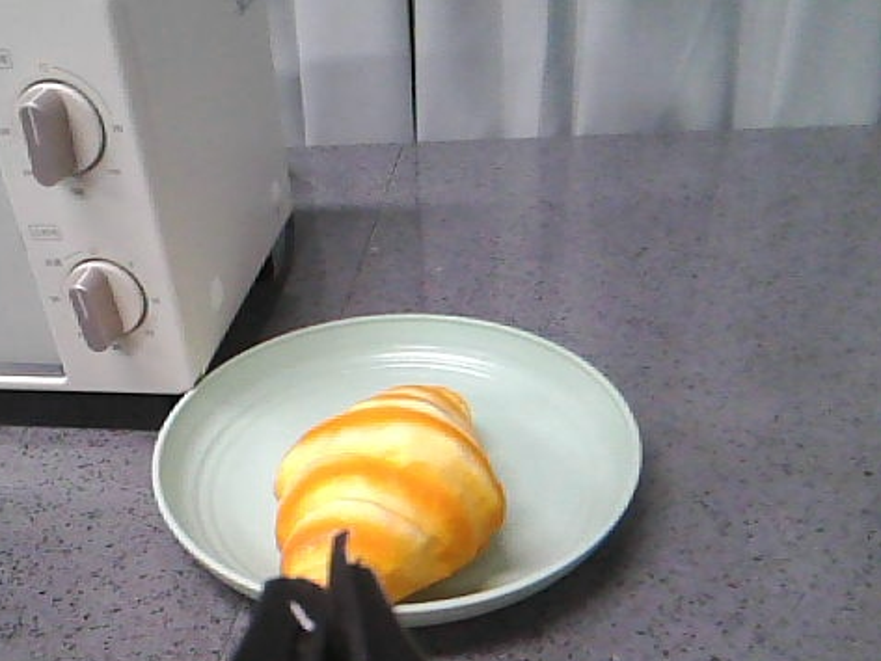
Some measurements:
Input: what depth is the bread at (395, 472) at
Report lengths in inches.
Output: 11.9 in
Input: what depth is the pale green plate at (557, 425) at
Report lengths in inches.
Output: 15.6 in
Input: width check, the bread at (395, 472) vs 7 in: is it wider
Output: No
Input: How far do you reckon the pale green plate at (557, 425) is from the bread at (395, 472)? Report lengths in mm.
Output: 125 mm
